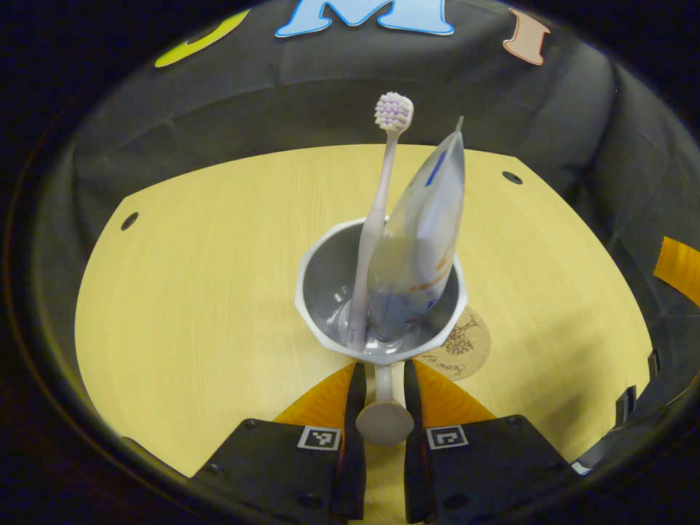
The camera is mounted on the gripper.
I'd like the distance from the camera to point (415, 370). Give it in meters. It's about 0.120 meters away.
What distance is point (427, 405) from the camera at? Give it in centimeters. Roughly 8.2 centimeters from the viewpoint.
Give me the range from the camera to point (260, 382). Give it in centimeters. Close to 19.9 centimeters.
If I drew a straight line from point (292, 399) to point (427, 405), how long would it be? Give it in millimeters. Around 165 millimeters, point to point.
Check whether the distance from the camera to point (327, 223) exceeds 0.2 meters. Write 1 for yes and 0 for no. 1
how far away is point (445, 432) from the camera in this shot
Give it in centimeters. Around 5.8 centimeters.
